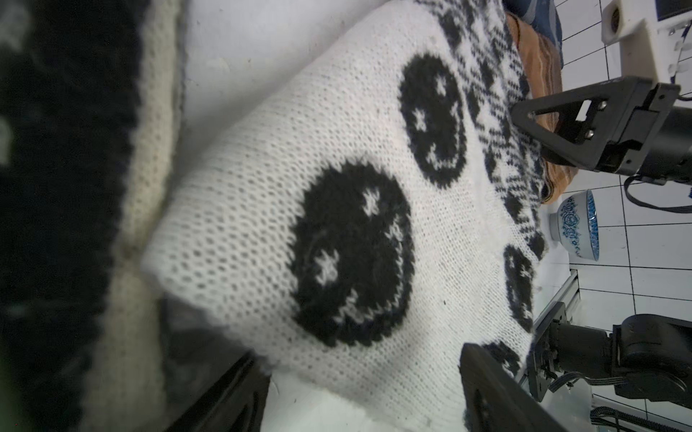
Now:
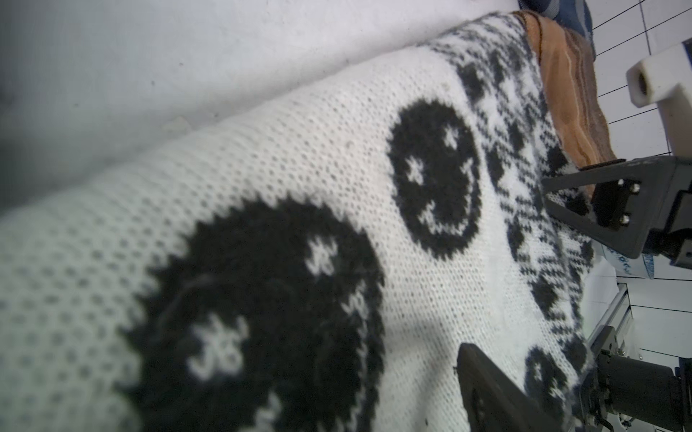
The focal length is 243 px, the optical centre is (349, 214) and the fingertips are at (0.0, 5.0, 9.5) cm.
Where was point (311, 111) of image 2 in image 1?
[340, 83]
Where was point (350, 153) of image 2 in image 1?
[376, 115]
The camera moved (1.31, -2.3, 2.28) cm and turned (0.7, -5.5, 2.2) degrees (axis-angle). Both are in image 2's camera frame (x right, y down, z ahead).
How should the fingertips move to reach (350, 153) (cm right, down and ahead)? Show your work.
Match in image 1: (376, 115)
Lens distortion: small, but non-square pixels can throw off triangulation
Depth by eye ≈ 8.7 cm
Right of the camera = (x − centre x) × depth ÷ focal length = (350 − 349) × 8.7 ÷ 243 = 0.0 cm
Down from the camera = (y − centre y) × depth ÷ focal length = (153 − 214) × 8.7 ÷ 243 = -2.2 cm
From the fingertips = (right, down, depth) − fingertips = (0.0, -2.2, 8.7) − (0.0, 5.0, 9.5) = (0.0, -7.2, -0.8) cm
Between the fingers? no
